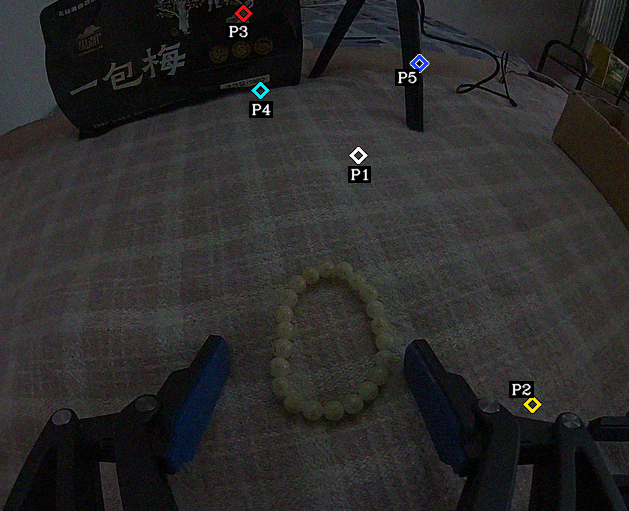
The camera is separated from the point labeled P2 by 99 mm.
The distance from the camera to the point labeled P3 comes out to 200 mm.
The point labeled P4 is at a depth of 257 mm.
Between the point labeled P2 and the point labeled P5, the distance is 248 mm.
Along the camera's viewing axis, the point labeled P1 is 194 mm out.
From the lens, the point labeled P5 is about 209 mm away.
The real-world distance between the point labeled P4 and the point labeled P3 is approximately 79 mm.
